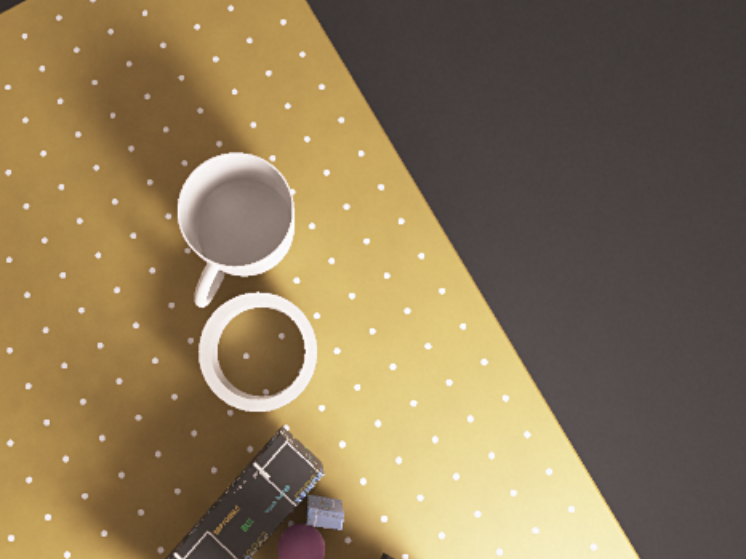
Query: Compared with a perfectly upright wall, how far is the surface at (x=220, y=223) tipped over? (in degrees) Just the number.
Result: 90
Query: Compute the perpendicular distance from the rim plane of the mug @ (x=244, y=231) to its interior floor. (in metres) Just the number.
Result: 0.084
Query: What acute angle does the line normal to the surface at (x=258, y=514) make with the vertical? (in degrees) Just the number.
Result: 0
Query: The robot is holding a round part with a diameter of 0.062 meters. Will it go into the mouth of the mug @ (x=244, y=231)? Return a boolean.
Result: true
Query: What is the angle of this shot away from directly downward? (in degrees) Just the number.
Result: 7
